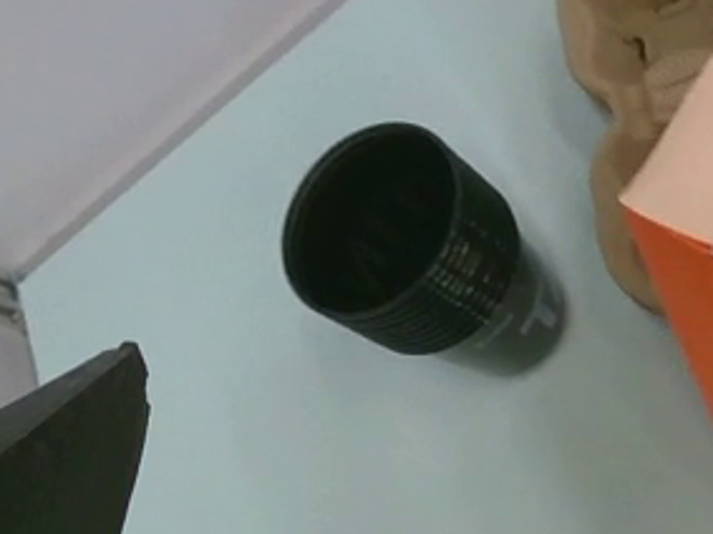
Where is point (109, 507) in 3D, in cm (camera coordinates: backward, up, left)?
(-13.6, -3.2, 3.3)

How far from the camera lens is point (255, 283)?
2.095 feet

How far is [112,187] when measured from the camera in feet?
2.498

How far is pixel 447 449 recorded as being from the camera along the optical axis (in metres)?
0.518

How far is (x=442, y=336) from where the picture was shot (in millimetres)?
418

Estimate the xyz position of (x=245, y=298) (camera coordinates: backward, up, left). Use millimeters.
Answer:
(-638, -20, 70)

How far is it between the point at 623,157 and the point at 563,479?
0.521ft

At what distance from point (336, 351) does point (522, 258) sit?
175 millimetres

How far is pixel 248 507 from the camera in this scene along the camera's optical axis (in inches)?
22.82

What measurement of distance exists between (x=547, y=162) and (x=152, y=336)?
295mm

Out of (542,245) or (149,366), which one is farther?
(149,366)

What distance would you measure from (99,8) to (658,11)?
0.362 meters

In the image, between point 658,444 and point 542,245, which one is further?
point 542,245

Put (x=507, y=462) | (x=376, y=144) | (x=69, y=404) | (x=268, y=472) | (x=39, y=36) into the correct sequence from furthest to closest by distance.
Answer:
(x=39, y=36) > (x=268, y=472) > (x=507, y=462) > (x=376, y=144) > (x=69, y=404)

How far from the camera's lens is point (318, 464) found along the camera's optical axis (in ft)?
1.844

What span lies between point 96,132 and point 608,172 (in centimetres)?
41.8

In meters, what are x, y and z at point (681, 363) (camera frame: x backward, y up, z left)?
(-0.462, -0.047, -0.156)

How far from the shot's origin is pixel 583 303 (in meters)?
0.503

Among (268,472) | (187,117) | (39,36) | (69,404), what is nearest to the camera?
(69,404)

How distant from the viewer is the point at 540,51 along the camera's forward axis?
22.65 inches

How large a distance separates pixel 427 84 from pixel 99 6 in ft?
0.731

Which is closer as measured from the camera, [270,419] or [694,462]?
[694,462]

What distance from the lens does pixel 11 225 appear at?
767 mm
